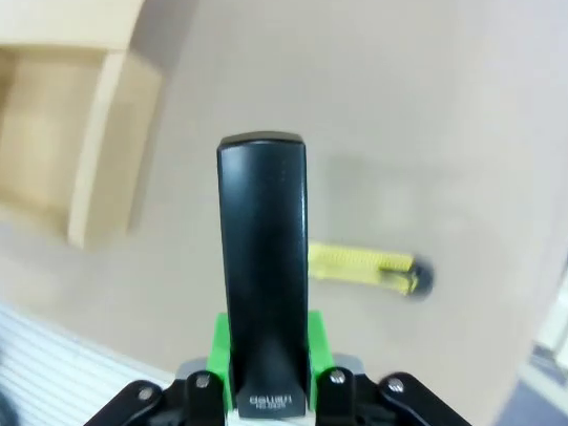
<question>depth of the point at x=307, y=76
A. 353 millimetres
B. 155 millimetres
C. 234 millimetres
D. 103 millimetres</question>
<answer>A.</answer>
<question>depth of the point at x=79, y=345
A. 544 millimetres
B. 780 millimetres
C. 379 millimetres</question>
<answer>A.</answer>
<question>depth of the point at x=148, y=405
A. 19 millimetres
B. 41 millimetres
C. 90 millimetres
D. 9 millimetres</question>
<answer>C.</answer>
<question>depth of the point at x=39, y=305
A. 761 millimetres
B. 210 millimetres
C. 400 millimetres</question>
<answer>C.</answer>
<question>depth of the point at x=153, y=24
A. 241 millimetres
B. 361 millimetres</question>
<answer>B.</answer>
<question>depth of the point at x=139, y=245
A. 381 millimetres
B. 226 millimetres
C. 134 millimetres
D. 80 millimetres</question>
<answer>A.</answer>
